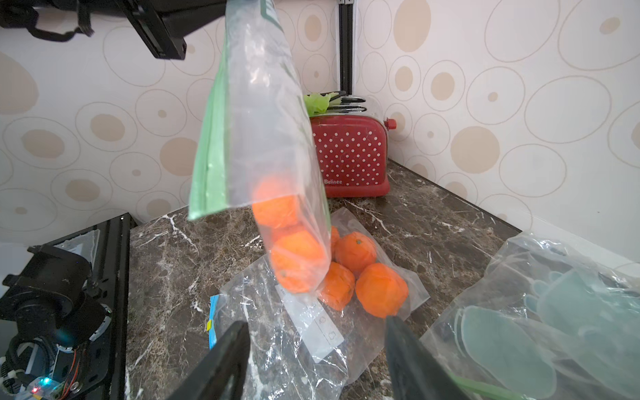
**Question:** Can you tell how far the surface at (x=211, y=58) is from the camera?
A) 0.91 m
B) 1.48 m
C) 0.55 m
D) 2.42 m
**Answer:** C

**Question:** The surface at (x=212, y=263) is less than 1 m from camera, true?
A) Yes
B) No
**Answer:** A

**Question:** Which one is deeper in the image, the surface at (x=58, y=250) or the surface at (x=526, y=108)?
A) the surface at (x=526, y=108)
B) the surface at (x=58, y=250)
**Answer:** A

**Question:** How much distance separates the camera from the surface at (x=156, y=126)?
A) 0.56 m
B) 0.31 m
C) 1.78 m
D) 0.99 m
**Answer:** A

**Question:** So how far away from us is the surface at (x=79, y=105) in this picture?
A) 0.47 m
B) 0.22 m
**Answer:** A

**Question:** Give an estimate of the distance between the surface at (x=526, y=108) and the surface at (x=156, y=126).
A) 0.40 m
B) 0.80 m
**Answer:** B

